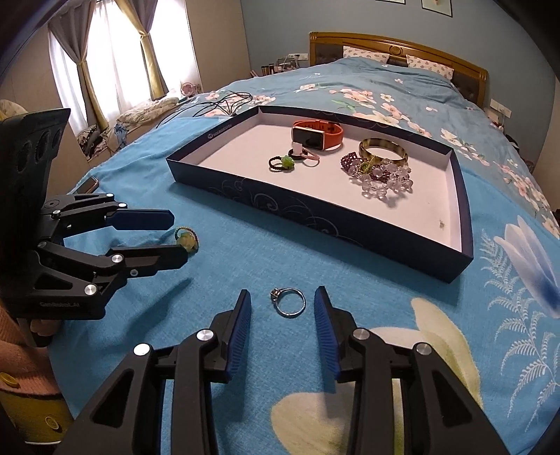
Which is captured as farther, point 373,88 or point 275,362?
point 373,88

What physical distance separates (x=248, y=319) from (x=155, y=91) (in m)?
2.688

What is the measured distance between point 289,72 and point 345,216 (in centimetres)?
159.9

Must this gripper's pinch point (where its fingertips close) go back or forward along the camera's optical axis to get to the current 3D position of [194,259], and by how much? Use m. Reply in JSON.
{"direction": "forward", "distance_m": 0.027}

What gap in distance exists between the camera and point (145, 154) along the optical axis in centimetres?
30.5

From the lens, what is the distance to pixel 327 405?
0.087 metres

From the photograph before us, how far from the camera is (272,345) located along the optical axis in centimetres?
11.2

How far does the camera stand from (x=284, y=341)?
0.371 ft

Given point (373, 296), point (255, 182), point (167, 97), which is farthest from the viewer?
point (167, 97)

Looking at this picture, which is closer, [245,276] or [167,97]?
[245,276]

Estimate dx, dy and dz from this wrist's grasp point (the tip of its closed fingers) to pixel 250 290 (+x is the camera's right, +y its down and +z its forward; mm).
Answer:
(-21, -6, 7)

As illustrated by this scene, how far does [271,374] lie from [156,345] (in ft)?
0.255

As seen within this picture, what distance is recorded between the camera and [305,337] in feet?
0.373

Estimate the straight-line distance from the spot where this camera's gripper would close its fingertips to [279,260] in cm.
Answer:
3.0

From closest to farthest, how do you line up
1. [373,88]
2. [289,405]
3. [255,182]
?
[289,405] → [255,182] → [373,88]

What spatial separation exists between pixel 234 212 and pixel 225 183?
28mm

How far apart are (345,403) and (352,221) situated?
0.110 meters

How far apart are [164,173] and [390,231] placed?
27.1cm

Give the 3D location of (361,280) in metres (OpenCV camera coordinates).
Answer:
(0.053, 0.025, 0.132)

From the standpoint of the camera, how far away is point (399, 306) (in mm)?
117

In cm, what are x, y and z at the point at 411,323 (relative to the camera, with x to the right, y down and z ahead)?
(8.0, 5.0, 10.8)

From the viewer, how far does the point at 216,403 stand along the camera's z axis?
91 millimetres

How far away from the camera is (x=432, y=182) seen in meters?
0.190

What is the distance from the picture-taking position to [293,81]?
911 millimetres

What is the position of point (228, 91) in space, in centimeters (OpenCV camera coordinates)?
(-28.7, -81.8, 92.7)

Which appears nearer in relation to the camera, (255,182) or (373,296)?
(373,296)

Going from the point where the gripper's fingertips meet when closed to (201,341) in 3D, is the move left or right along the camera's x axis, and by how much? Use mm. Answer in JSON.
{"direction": "left", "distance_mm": 32}
